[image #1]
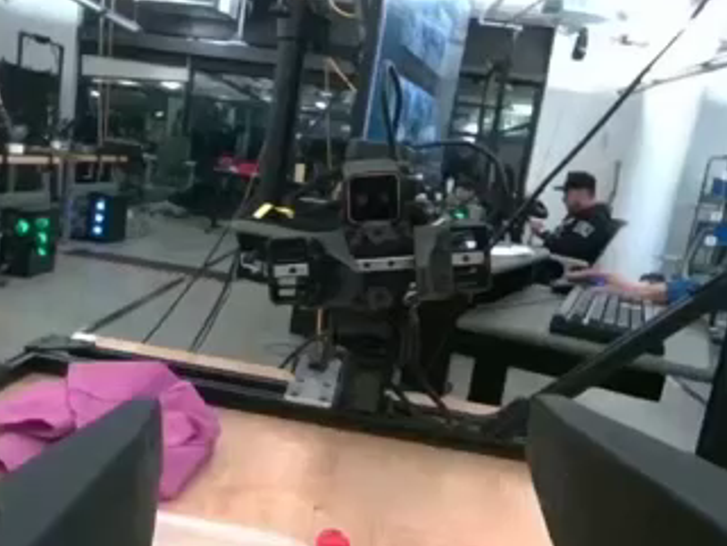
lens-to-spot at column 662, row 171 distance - 438 centimeters
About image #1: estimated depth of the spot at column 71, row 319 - 367 centimeters
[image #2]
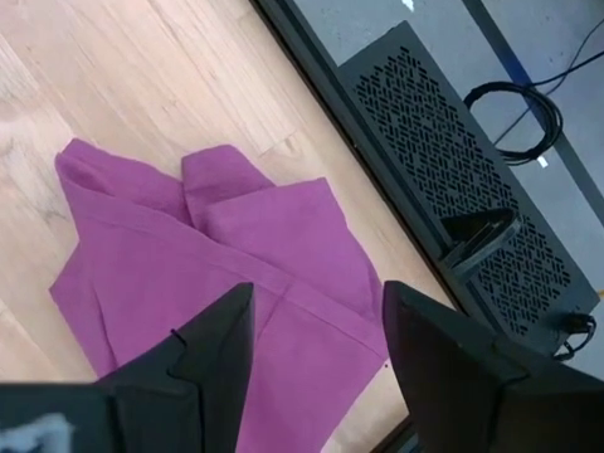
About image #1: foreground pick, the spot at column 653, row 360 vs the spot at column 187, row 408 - the spot at column 187, row 408
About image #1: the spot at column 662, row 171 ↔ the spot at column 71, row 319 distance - 336 centimeters
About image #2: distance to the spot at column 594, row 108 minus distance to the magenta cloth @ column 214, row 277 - 130 centimeters
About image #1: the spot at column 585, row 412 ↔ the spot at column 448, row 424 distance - 69 centimeters
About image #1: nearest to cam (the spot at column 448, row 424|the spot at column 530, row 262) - the spot at column 448, row 424
